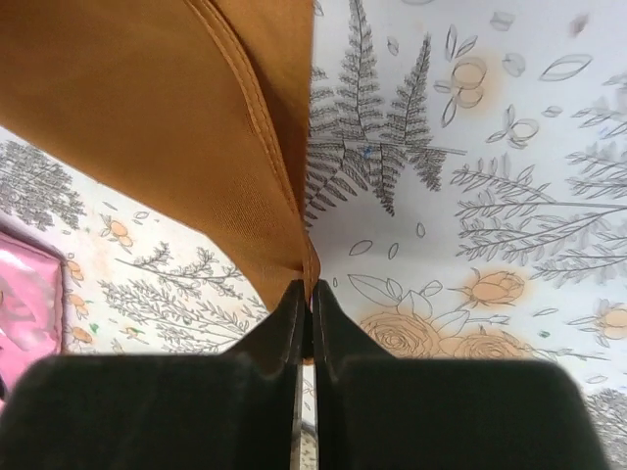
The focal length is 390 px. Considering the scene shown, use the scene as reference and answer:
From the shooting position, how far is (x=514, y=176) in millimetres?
125

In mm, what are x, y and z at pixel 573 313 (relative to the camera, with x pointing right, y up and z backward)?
(102, -29, -149)

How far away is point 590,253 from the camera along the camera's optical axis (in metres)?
0.133

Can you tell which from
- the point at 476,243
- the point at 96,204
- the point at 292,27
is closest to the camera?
the point at 292,27

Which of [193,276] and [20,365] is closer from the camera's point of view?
[193,276]

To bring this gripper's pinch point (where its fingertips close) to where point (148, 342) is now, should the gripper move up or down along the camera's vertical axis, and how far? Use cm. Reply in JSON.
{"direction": "down", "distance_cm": 5.1}

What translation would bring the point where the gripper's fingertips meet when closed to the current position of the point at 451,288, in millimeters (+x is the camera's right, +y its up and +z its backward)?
(58, -1, -10)

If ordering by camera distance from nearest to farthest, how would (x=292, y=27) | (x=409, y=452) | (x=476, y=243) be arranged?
(x=409, y=452) < (x=292, y=27) < (x=476, y=243)

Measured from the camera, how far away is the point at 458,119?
12.0 cm

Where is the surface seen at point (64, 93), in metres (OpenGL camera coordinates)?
(-0.103, 0.060, -0.156)

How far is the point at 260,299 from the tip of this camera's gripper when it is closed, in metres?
0.058

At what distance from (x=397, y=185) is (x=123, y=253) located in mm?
156

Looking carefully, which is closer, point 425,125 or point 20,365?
point 425,125

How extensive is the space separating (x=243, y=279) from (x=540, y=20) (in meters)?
0.155

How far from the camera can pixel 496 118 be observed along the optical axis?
0.117 metres

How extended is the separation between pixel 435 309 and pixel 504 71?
3.90 inches

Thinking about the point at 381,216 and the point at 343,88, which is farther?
the point at 381,216

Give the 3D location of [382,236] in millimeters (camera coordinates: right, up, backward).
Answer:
(27, 1, -154)

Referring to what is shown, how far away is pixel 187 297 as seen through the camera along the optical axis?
0.715ft

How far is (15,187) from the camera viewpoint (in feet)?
0.676

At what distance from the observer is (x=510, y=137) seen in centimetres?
11.9

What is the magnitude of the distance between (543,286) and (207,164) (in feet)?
0.459

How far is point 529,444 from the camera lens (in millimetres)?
29

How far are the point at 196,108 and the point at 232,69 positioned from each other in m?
0.023

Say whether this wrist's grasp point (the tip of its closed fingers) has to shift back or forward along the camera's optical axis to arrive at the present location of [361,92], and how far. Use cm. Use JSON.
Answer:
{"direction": "back", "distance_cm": 2.5}

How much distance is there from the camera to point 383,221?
150 mm

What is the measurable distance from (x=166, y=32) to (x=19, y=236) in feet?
0.590
